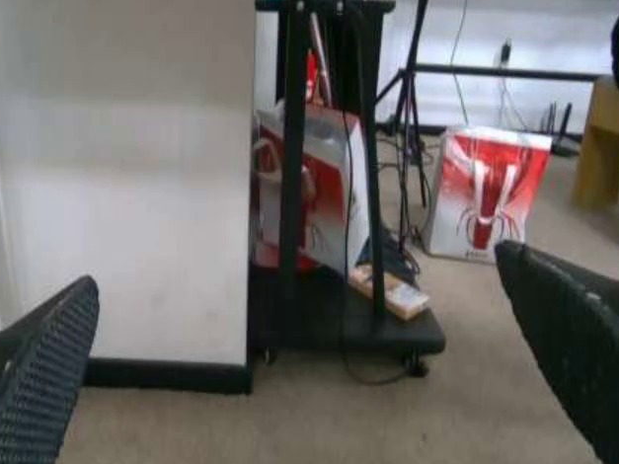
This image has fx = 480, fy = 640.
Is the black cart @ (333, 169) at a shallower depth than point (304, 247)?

yes

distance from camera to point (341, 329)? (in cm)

Its depth is about 105.3cm.

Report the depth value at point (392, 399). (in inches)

The depth is 39.8in.

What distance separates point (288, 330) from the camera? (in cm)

It's 102.4cm away.

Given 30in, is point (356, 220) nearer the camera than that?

no

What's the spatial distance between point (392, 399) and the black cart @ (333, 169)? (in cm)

37.7cm

